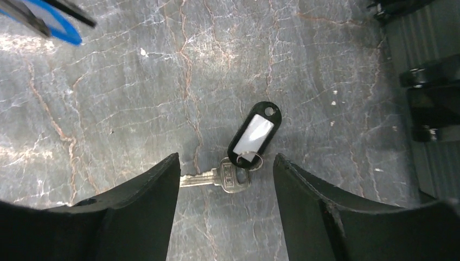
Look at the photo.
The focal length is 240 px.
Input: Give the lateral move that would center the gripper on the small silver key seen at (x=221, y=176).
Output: Left by 0.004 m.
